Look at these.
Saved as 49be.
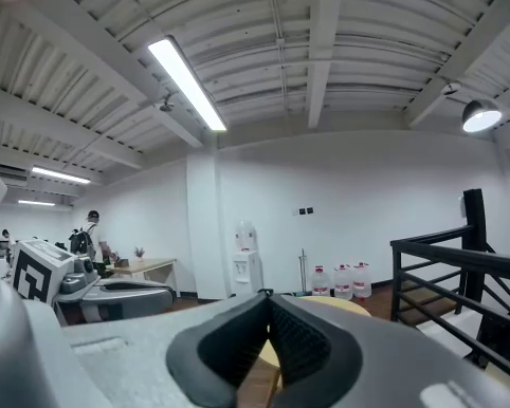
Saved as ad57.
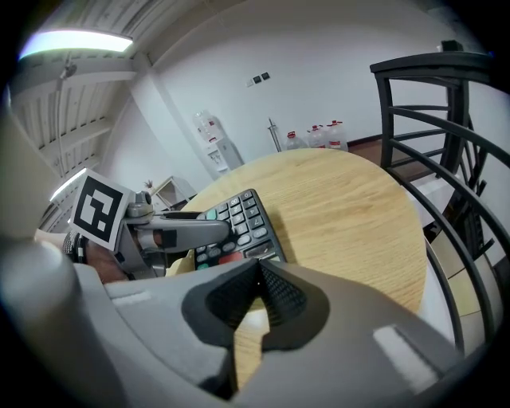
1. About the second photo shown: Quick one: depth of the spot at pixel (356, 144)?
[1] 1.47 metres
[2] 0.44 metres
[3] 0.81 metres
[1] 1.47 metres
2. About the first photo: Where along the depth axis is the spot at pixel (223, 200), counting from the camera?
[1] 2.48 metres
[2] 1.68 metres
[1] 2.48 metres
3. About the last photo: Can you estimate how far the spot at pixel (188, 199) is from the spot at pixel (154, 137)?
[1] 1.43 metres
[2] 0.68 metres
[1] 1.43 metres
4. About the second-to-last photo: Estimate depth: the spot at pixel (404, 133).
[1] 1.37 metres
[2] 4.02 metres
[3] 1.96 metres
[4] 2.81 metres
[3] 1.96 metres
